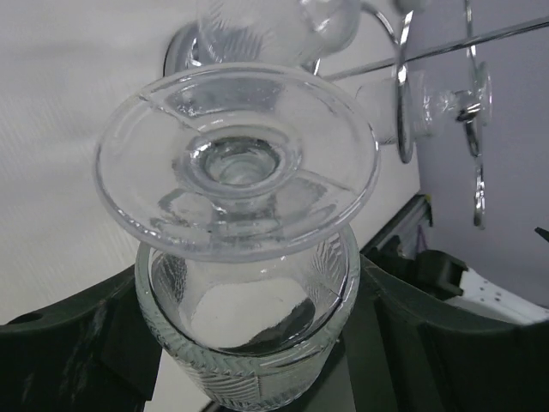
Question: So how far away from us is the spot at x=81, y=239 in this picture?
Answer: 27.2 cm

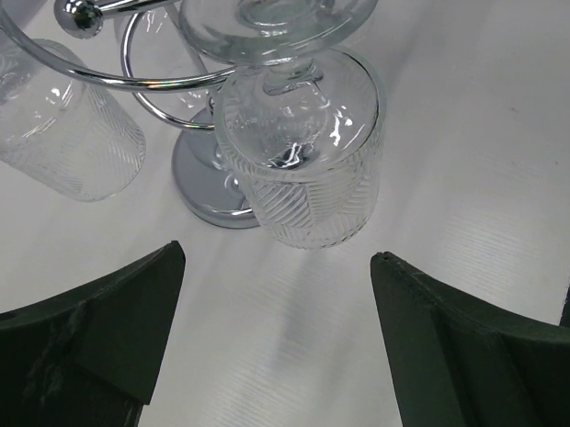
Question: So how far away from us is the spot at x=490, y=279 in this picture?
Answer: 30.7 cm

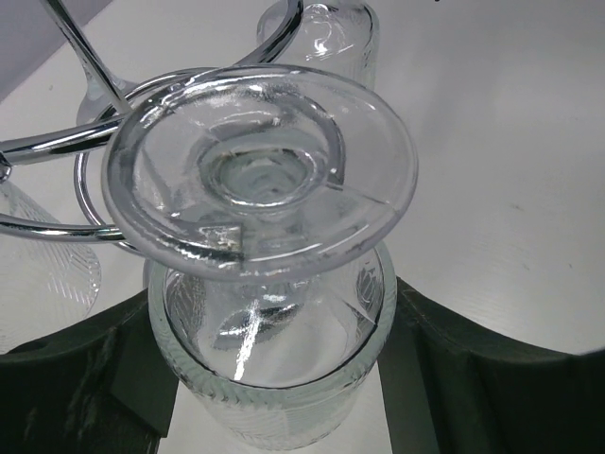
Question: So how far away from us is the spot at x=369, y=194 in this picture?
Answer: 9.1 cm

